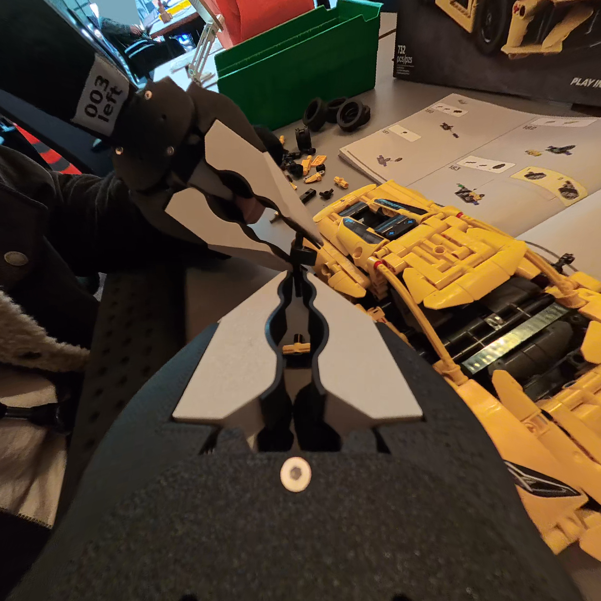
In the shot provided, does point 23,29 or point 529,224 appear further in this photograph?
point 529,224

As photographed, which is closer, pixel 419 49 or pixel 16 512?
pixel 16 512

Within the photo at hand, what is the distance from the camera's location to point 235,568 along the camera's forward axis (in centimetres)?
3.9

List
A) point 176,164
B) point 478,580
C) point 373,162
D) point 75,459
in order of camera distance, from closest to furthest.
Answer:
point 478,580
point 176,164
point 75,459
point 373,162

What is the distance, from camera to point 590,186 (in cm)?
20.9

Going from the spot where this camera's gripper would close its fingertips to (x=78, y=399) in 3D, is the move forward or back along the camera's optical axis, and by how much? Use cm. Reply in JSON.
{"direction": "forward", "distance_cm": 9.3}

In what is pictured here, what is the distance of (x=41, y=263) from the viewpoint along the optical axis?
9.96 inches

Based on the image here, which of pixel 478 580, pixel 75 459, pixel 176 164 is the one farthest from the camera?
pixel 75 459

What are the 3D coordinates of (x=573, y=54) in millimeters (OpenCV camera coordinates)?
(293, -264, 271)

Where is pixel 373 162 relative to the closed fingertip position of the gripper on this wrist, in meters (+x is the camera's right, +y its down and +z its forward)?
(0.097, -0.166, 0.179)

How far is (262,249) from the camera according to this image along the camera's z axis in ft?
0.491

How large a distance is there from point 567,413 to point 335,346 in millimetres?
120

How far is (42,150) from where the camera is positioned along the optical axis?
5.530 ft

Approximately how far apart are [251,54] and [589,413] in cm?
75.3

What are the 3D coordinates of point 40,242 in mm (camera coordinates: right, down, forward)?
(-260, -58, 252)

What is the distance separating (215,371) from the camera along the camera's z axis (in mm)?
76

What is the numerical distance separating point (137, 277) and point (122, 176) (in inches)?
6.37

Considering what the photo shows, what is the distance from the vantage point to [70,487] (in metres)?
0.181

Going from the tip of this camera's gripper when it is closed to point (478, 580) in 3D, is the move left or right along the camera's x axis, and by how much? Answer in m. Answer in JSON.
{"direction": "right", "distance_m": 0.027}

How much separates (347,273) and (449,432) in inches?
5.49

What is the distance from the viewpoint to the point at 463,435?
0.060 metres

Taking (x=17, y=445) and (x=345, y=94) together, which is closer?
(x=17, y=445)

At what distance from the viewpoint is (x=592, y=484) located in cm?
10.4

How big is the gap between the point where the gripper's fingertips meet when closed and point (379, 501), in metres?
0.119

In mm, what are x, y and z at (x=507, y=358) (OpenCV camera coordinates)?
(110, 31, 134)

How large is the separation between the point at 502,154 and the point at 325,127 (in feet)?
0.924

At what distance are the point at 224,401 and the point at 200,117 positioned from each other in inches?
6.91
